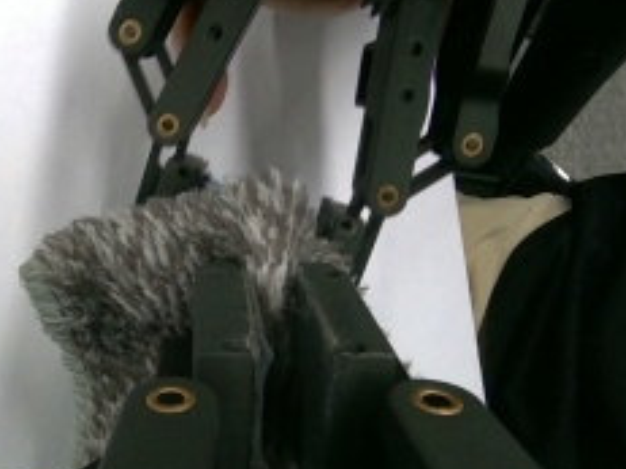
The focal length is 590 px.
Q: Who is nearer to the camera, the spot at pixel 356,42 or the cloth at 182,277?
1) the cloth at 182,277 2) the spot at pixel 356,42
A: 1
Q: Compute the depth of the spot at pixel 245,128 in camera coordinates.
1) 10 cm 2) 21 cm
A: 2
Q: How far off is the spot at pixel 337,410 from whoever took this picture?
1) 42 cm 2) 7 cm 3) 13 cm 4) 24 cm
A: 2
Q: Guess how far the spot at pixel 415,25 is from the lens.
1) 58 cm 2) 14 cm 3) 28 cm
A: 2
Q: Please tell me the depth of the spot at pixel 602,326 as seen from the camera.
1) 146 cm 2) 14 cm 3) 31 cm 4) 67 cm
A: 3
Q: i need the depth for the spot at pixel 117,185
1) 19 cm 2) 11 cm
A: 1
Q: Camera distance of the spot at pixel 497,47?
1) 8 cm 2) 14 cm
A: 2
